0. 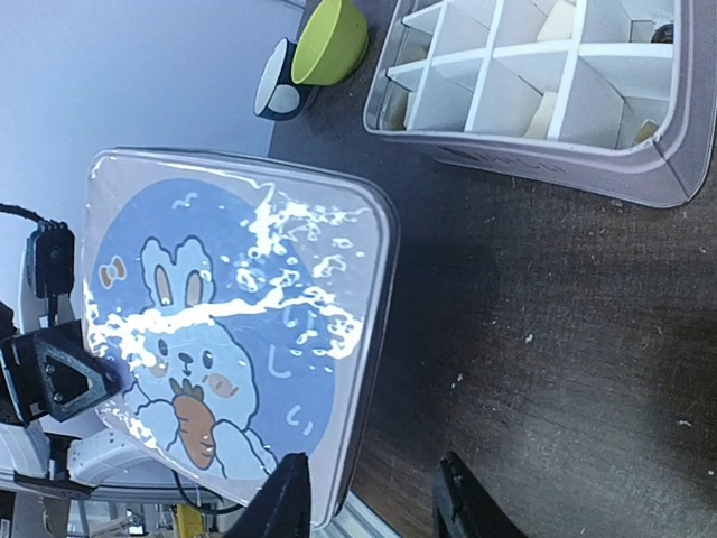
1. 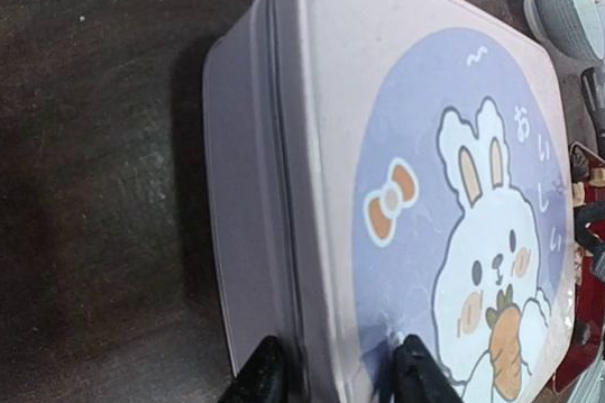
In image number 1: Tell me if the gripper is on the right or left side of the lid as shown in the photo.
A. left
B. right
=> A.
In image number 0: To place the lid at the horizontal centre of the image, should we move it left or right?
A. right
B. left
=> A.
